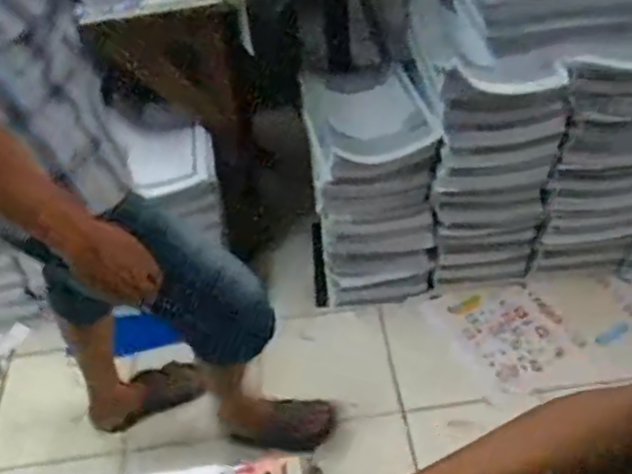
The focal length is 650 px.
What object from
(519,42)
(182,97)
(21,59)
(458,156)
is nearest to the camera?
(21,59)

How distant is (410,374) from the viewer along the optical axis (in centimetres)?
143.6

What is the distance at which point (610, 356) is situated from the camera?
57.55 inches

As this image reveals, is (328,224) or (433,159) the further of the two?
(328,224)

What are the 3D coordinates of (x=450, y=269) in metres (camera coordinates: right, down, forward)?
(0.317, 0.077, 1.524)

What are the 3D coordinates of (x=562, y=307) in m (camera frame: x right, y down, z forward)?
(0.585, 0.168, 1.535)

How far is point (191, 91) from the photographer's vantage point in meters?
1.395

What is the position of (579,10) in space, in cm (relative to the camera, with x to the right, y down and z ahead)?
(44.0, -37.8, 108.8)

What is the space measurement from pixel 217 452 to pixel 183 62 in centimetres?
81.7

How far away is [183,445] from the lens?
1.404 metres

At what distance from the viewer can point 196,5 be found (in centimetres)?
125.9

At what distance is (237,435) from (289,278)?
1.397 feet

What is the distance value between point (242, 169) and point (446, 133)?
48.4 centimetres

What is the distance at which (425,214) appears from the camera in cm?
139.3

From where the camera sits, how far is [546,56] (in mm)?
1123

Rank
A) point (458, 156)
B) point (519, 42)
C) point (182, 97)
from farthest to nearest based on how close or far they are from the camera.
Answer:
point (182, 97)
point (458, 156)
point (519, 42)

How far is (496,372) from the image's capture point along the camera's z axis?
142.6 centimetres

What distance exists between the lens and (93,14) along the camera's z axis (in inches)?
50.59

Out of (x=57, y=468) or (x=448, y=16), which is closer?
(x=448, y=16)

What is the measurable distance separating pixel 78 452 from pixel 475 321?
94.1 cm

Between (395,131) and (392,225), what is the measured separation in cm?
21.2

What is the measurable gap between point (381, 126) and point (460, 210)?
254mm

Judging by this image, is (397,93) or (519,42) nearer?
(519,42)
